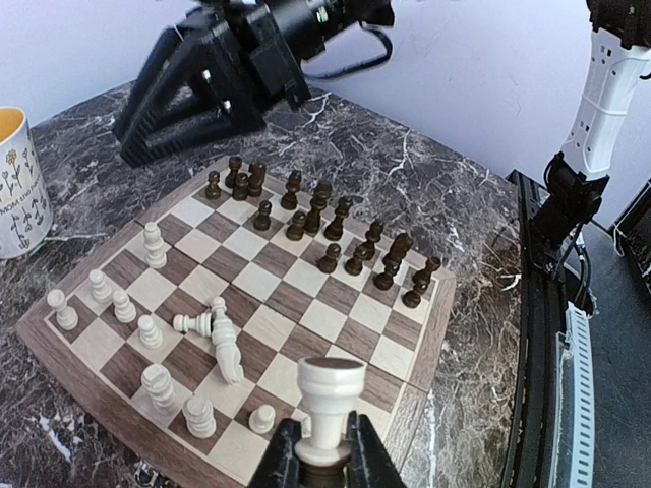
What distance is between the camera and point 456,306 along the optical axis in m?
0.344

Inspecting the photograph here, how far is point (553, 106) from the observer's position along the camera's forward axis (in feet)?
1.743

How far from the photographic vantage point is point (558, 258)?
43.8cm

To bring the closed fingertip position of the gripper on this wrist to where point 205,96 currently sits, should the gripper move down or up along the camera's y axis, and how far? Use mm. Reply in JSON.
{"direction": "up", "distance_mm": 148}

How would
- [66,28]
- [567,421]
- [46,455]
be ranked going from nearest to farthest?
[46,455] → [567,421] → [66,28]

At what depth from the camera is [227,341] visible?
22.0 centimetres

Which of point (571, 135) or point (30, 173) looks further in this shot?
point (571, 135)

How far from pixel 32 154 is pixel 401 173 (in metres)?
0.460

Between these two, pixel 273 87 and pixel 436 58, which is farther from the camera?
pixel 436 58

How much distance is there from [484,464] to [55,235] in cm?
44.5

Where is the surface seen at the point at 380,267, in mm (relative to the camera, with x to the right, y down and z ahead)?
(59, 21, 320)

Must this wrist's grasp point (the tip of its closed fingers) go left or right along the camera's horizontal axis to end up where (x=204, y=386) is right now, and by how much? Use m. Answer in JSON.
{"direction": "left", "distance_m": 0.076}

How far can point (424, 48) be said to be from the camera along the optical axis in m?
0.580

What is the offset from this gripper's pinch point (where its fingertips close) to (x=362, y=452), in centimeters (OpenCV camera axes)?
(0.8, -0.6, -2.2)

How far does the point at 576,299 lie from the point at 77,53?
854mm

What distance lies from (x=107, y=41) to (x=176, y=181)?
0.353 meters

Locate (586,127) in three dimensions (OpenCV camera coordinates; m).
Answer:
(0.332, -0.145, 0.324)

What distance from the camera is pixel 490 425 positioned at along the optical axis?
0.841 feet

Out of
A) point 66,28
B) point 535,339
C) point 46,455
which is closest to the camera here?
point 46,455

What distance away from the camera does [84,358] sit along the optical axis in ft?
0.637

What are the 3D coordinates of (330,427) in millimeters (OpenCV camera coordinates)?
(3, 43, 75)

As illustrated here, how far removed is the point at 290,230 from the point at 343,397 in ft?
0.802

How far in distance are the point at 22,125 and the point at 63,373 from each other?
194 mm

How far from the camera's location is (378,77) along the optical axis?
2.171 feet

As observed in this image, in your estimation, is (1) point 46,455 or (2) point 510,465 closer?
(1) point 46,455

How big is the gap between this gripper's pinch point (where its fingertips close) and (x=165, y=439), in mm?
143

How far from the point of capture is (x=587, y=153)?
33.7 centimetres
